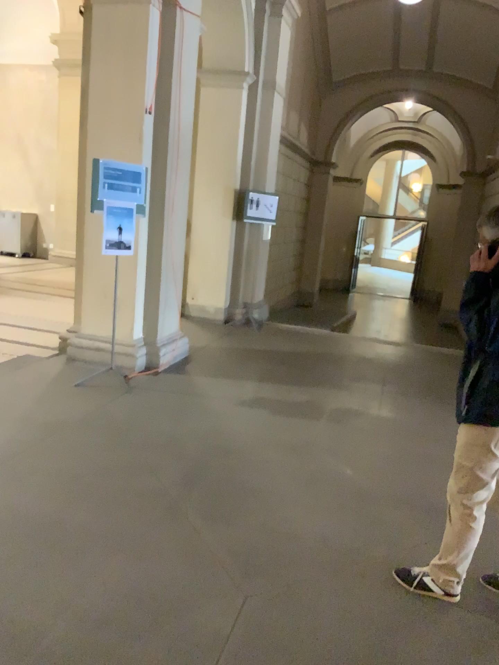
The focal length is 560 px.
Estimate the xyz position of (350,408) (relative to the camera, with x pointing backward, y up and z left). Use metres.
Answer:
(-4.66, -0.65, -0.84)

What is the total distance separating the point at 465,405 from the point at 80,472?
2.11 metres

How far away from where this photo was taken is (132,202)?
4.52 meters

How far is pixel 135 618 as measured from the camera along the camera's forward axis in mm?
2109

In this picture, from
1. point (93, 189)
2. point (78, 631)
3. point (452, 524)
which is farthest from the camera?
point (93, 189)

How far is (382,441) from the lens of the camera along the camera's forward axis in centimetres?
403

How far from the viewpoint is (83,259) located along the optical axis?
182 inches

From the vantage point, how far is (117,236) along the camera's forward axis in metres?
4.46

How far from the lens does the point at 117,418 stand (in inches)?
157

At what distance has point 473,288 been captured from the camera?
83.9 inches

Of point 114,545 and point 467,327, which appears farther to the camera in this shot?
point 114,545

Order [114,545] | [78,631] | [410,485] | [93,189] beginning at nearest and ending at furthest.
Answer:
[78,631] → [114,545] → [410,485] → [93,189]

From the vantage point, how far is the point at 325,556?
2613 millimetres

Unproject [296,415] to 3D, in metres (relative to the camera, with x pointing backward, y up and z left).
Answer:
(-4.41, -0.67, -0.36)

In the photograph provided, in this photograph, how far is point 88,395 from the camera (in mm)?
4383

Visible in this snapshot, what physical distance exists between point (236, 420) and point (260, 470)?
805 mm

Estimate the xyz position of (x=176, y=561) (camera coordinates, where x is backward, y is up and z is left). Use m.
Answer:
(-2.47, -1.02, 0.33)

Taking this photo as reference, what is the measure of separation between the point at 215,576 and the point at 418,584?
89cm

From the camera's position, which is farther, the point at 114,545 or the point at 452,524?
the point at 114,545

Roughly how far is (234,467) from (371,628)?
1405 millimetres

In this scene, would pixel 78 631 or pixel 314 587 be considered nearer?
pixel 78 631

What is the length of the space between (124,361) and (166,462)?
5.81ft

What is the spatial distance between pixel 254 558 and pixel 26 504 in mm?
1189
